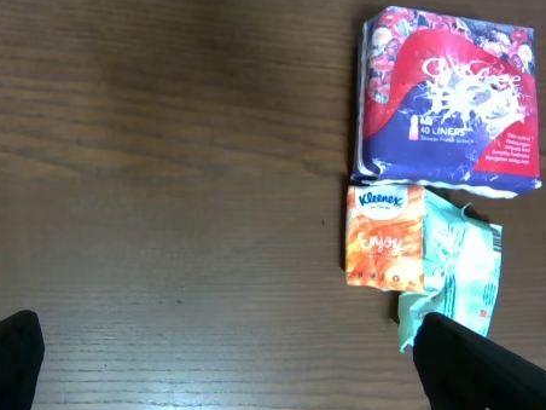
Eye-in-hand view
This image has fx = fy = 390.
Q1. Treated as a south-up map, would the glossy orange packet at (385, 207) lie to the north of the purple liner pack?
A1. yes

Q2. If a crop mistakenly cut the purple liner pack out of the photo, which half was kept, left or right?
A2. left

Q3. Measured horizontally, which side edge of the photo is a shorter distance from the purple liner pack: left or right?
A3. right

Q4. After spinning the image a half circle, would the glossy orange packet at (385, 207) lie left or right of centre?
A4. left

